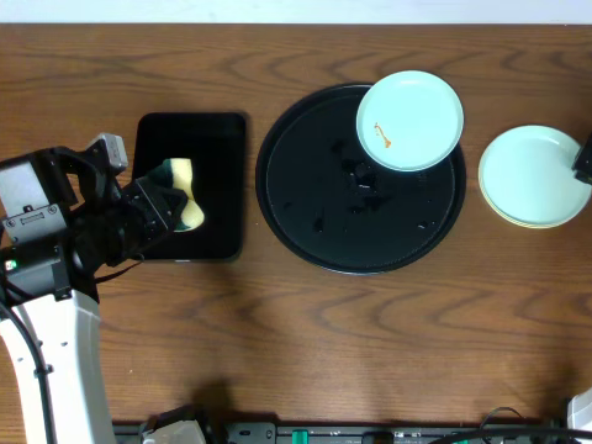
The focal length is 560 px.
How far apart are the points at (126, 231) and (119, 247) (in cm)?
1.8
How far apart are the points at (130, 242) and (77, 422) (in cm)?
22.7
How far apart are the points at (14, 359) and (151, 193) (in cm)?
22.5
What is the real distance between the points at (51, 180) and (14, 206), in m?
0.040
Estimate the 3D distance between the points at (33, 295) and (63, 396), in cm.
8.5
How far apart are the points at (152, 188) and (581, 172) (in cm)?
57.9
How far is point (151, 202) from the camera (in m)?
0.598
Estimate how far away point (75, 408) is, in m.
0.414
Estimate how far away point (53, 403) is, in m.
0.414
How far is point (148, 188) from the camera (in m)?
0.603
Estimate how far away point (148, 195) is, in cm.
59.9
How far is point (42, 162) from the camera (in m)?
0.518
